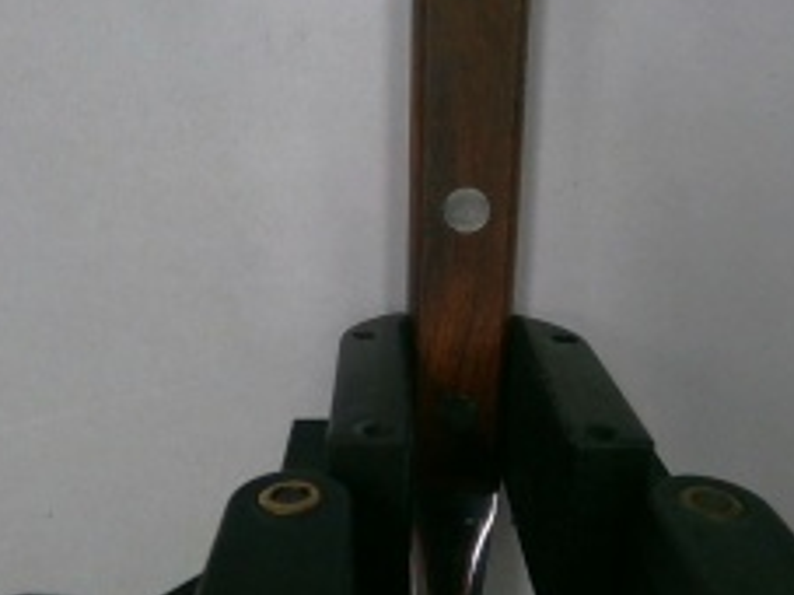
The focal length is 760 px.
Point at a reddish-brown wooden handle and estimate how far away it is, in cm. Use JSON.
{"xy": [470, 5], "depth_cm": 8.0}
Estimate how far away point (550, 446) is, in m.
0.07
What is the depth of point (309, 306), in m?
0.11
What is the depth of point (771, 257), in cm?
10.7
